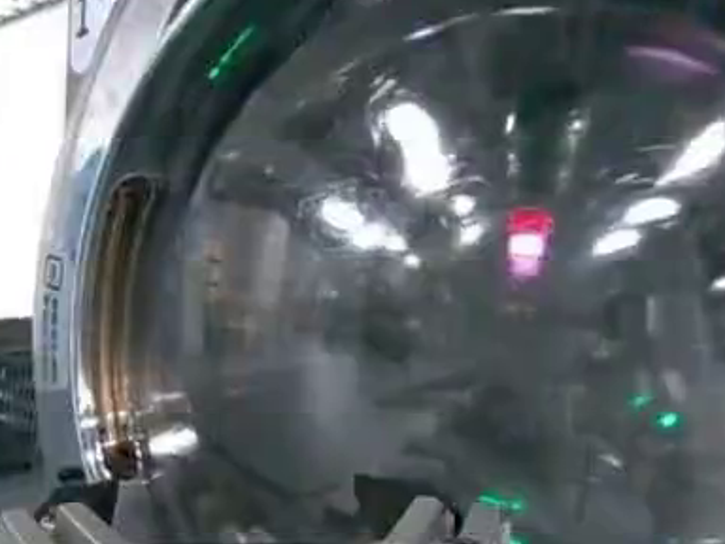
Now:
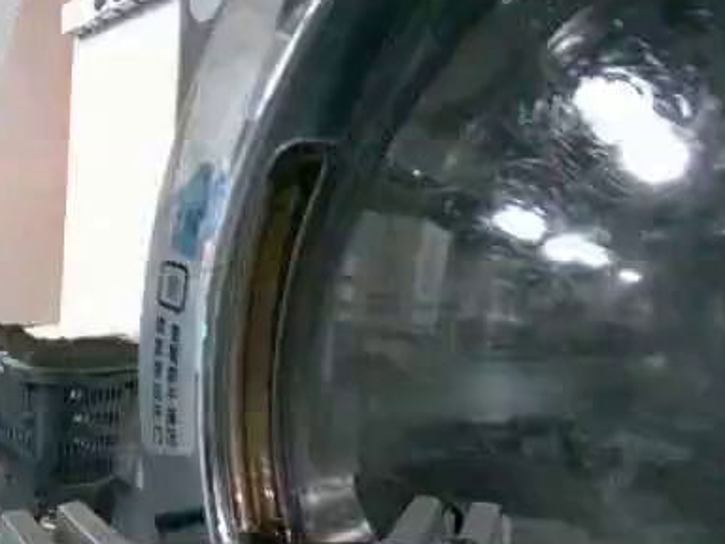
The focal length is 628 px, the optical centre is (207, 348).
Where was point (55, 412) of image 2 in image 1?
out of view
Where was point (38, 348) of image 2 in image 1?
out of view
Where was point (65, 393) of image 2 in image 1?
out of view
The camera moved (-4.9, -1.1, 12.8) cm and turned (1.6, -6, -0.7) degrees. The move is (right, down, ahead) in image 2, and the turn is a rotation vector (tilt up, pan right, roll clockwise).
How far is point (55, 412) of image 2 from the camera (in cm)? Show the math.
In image 1: out of view, so can't triangulate
Estimated depth ≈ 154.3 cm
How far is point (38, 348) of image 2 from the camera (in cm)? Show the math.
In image 1: out of view, so can't triangulate
Estimated depth ≈ 156.6 cm
